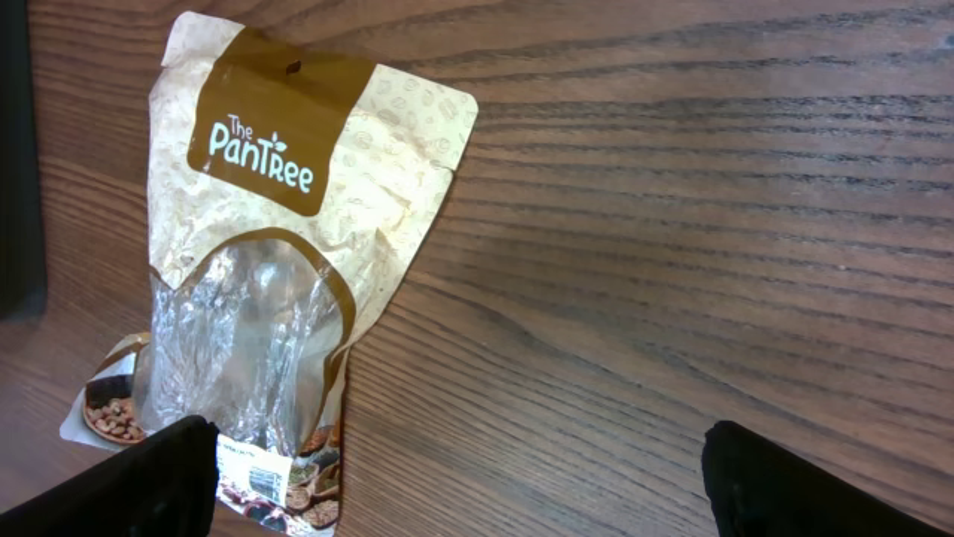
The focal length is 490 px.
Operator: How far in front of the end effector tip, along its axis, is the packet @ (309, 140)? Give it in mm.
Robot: Approx. 113 millimeters.
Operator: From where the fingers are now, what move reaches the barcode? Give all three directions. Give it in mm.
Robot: About 94 millimeters left, 105 millimeters down and 84 millimeters forward.
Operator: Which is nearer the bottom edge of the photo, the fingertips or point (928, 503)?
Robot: Point (928, 503) is closer to the bottom edge than the fingertips.
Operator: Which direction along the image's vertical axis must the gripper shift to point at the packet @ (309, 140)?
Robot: It's up.
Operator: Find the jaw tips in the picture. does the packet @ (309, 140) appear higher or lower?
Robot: In the picture, the packet @ (309, 140) appears higher than the jaw tips.
